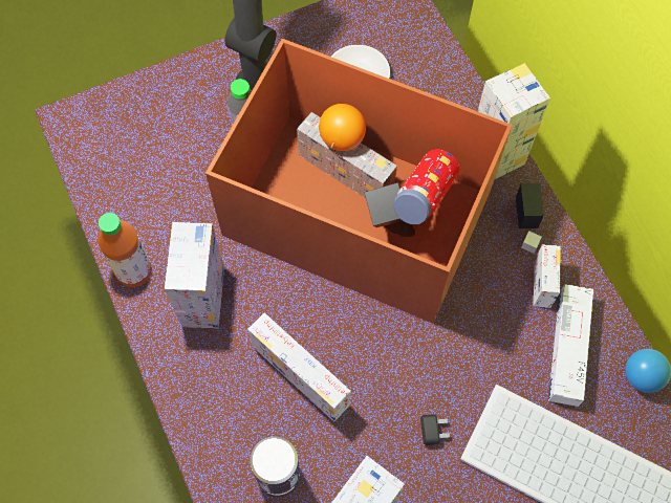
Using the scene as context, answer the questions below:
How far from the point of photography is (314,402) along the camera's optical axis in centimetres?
144.5

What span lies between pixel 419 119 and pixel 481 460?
53.4cm

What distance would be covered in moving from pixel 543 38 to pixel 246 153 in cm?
66.5

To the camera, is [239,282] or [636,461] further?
[239,282]

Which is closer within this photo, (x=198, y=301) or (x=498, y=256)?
(x=198, y=301)

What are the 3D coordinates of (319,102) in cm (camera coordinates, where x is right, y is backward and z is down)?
(-2.7, -156.3, -25.0)

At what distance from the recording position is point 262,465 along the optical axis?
4.227 ft

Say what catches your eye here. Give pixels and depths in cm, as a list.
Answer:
- block [383, 204]: 144.5 cm
- box [570, 346]: 144.5 cm
- plug [432, 429]: 141.1 cm
- bottle [124, 250]: 140.4 cm

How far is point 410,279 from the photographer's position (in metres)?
1.379

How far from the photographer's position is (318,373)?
137.7 cm

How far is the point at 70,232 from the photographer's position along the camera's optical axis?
2.471 meters

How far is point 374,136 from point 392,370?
40.0cm

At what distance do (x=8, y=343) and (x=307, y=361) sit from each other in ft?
4.076

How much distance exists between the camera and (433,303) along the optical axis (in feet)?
4.670

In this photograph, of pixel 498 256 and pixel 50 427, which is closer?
pixel 498 256

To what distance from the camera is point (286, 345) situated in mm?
1394

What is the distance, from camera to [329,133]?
4.808 feet

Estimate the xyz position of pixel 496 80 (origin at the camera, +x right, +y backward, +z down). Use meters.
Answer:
(0.247, -1.435, -0.263)
